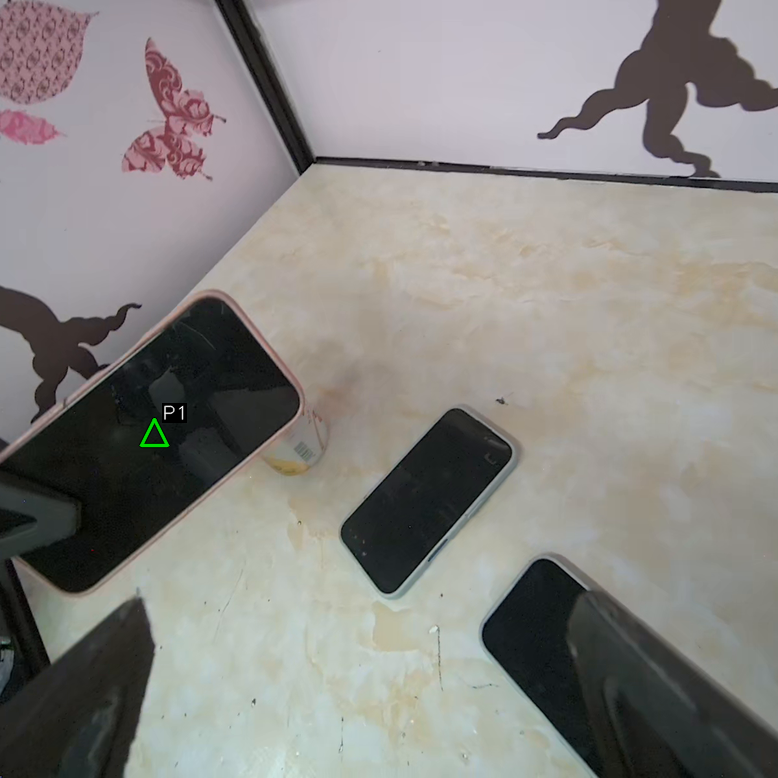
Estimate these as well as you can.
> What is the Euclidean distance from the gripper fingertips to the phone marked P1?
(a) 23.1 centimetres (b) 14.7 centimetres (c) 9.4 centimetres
(b)
